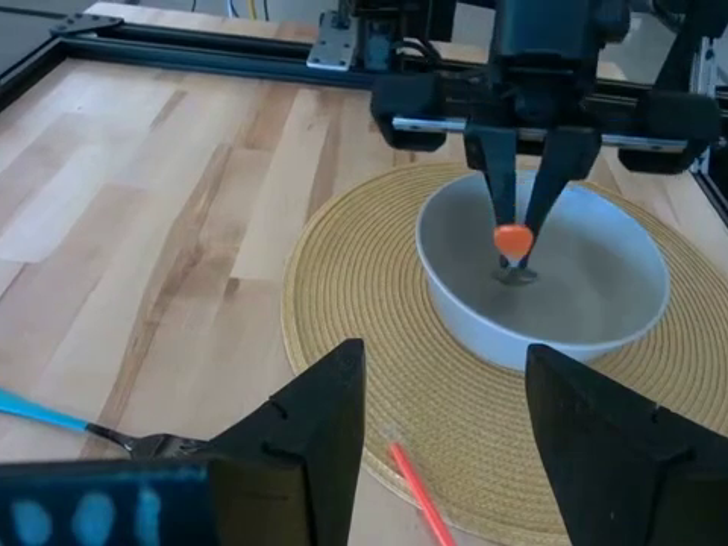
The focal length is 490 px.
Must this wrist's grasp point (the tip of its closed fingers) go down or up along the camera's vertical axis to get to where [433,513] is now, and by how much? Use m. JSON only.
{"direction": "down", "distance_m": 0.106}

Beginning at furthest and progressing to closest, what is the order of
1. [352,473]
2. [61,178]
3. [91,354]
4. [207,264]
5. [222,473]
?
[61,178], [207,264], [91,354], [352,473], [222,473]

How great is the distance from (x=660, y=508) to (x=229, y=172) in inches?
17.95

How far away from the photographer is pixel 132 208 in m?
0.42

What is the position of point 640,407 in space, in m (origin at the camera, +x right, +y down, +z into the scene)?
(0.042, 0.021, 0.071)

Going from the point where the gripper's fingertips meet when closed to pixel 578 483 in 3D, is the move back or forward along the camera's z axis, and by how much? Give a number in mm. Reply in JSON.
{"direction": "back", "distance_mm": 30}

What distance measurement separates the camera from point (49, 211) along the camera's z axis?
0.42 metres

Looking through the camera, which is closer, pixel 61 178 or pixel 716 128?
pixel 716 128

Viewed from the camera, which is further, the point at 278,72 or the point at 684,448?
the point at 278,72

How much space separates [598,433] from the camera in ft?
0.23

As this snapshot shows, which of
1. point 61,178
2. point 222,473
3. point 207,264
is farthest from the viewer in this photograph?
point 61,178

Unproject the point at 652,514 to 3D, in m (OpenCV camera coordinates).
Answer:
(0.037, 0.031, 0.058)

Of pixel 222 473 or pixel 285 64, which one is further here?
pixel 285 64

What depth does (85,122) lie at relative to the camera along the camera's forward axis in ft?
1.68

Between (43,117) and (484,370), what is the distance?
0.49 metres

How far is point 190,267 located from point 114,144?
19.1 cm

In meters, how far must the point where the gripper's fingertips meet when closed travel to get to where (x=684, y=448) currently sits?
0.05

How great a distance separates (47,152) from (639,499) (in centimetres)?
54.1

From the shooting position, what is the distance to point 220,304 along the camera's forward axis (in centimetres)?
35.6

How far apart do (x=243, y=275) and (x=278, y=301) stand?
0.04 metres

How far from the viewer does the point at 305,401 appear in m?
0.08

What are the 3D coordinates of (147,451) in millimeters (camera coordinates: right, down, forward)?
(-117, 97, 277)

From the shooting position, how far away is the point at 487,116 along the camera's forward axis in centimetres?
27.0

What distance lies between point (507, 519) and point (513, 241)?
0.496ft

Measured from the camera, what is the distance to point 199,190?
44.6 cm

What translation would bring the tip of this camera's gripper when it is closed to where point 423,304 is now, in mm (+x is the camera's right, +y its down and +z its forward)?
(25, 3, 254)

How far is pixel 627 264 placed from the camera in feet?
1.11
